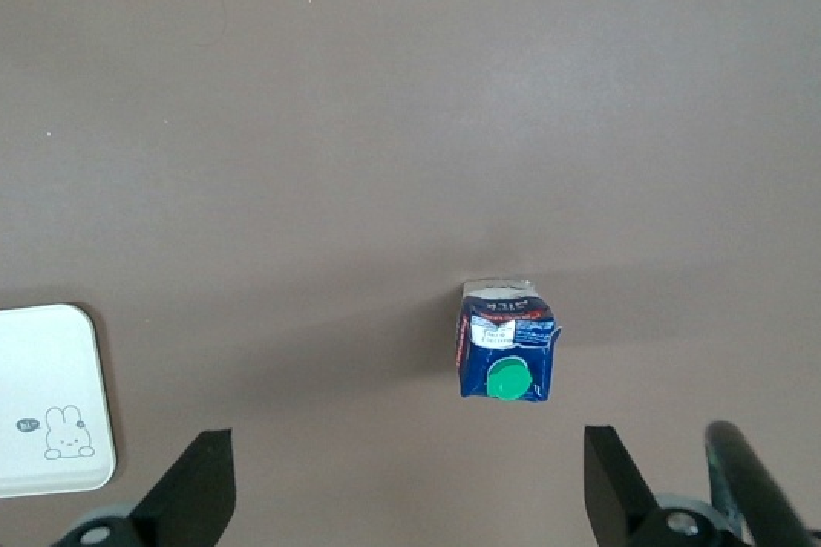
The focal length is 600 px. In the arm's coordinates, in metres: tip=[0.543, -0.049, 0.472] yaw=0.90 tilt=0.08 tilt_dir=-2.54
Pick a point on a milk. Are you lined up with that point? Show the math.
Milk: pixel (504, 350)
Spot straight below the gripper: (468, 236)
Error right in the picture ≈ 0.033 m
Error up in the picture ≈ -0.061 m
Picture right, in the arm's axes = (cos(yaw), sin(yaw)) = (cos(0.90), sin(0.90)) = (0.622, 0.783)
Picture up, in the arm's axes = (-sin(yaw), cos(yaw)) = (-0.783, 0.622)
Move = error right × picture right + error up × picture up = 0.033 × (0.622, 0.783) + (-0.061) × (-0.783, 0.622) = (0.068, -0.012) m
Goal = tip + move = (0.543, -0.049) + (0.068, -0.012) = (0.611, -0.061) m
Distance to move = √(0.068² + (-0.012)²) = 0.069 m
Lined up (within 0.02 m)? 0.069 ≥ 0.02, so no
